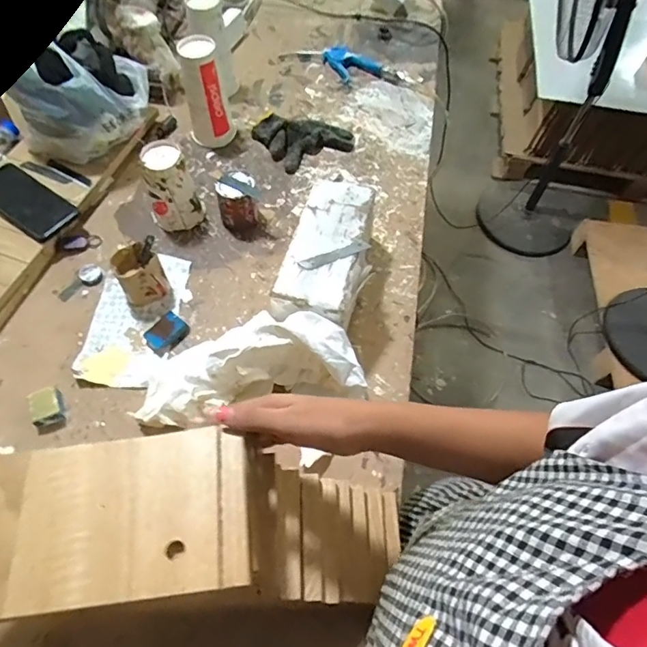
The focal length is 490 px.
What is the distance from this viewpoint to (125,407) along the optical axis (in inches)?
25.92

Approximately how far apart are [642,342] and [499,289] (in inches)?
19.83

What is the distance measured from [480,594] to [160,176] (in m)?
0.697

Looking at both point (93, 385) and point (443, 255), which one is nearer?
point (93, 385)

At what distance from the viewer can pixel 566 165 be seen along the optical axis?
2.124 meters

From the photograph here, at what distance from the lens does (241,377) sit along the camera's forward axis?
0.667 meters

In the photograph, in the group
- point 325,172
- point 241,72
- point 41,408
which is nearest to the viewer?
point 41,408

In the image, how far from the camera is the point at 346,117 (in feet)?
3.312

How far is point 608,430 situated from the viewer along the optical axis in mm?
304

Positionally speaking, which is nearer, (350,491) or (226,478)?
(226,478)

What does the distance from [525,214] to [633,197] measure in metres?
0.642

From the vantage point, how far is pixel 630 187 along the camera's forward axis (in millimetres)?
2201

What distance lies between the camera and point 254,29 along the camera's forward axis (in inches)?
47.49

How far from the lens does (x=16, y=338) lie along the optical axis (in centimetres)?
71.0

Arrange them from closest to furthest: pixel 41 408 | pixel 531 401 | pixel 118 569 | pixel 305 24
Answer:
pixel 118 569, pixel 41 408, pixel 305 24, pixel 531 401

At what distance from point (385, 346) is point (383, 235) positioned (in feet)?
0.711

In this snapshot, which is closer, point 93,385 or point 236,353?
point 236,353

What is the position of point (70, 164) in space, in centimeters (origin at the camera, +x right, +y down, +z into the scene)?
(-43.9, -27.6, 84.5)

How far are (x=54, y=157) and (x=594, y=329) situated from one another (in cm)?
173.0

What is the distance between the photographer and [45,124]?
0.799 m

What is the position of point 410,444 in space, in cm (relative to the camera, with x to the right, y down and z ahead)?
(7.6, 10.5, 42.2)

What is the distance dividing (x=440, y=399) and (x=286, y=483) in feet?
3.709

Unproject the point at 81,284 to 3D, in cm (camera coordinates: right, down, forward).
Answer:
(-37.7, -6.1, 75.8)
